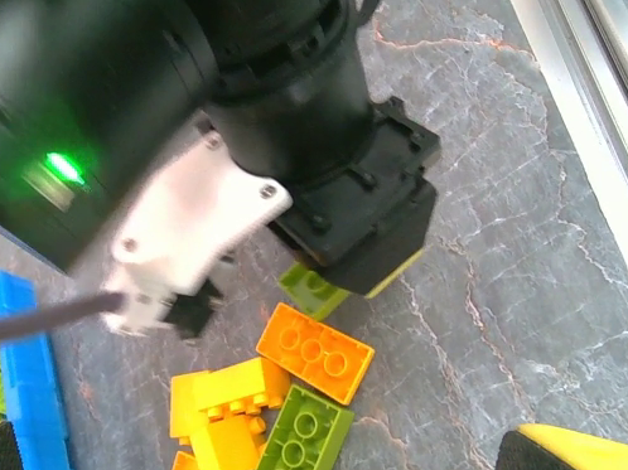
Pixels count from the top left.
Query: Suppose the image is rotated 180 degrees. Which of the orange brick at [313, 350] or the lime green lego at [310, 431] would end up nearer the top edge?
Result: the lime green lego
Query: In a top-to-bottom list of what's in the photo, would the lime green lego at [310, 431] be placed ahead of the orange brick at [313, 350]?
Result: no
